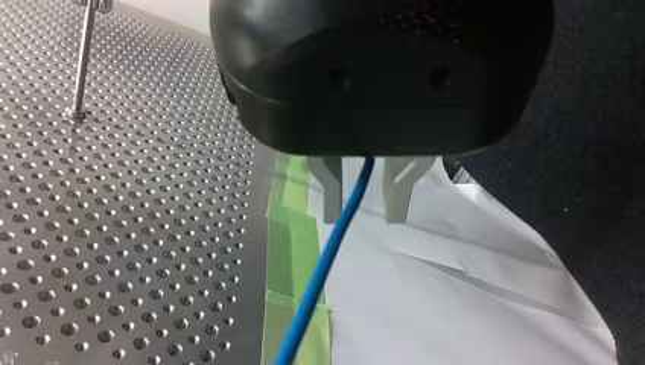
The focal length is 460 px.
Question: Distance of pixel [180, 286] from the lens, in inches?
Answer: 12.7

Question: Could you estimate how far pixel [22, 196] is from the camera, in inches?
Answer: 13.0

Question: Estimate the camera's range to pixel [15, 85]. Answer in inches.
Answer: 17.5

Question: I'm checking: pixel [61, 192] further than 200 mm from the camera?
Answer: yes

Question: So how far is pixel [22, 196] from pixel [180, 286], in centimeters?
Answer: 13.2

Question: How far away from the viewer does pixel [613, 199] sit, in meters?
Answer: 0.590

